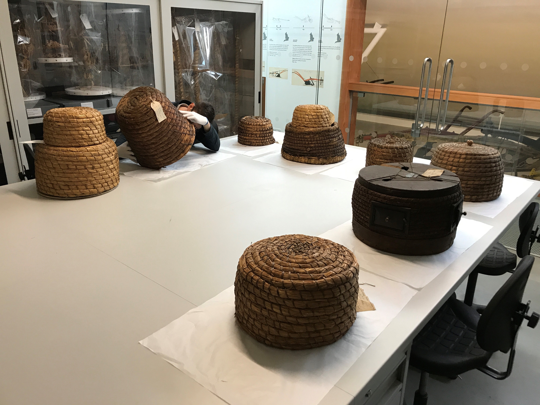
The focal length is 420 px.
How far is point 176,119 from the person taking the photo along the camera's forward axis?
6.60 ft

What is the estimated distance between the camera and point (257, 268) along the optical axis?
0.90m

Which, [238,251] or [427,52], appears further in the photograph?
[427,52]

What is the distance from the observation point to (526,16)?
9.70 ft

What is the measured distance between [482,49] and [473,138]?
0.67 meters

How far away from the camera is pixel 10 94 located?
2.00m

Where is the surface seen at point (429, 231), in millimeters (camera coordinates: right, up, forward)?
(475, -87, 1253)

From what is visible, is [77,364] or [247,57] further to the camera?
[247,57]

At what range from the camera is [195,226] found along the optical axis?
1490 mm

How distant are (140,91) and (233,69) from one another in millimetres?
1530

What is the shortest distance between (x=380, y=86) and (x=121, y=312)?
10.6 feet

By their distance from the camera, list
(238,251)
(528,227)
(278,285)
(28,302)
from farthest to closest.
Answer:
(528,227), (238,251), (28,302), (278,285)

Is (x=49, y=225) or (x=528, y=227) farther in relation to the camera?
(x=528, y=227)

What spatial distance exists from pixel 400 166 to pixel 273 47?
125 inches

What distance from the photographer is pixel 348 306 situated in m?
0.92

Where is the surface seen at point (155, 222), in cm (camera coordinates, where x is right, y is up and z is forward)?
(-42, -7, 152)

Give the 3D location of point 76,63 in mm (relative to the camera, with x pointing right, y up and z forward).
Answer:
(-1121, 809, 2441)

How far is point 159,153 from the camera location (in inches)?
78.6

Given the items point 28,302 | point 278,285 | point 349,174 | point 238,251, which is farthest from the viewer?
point 349,174

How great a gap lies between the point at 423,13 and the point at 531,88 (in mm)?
1044

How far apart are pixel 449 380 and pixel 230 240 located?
3.55 ft

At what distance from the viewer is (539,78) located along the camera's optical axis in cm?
296

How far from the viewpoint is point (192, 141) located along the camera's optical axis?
2119 mm
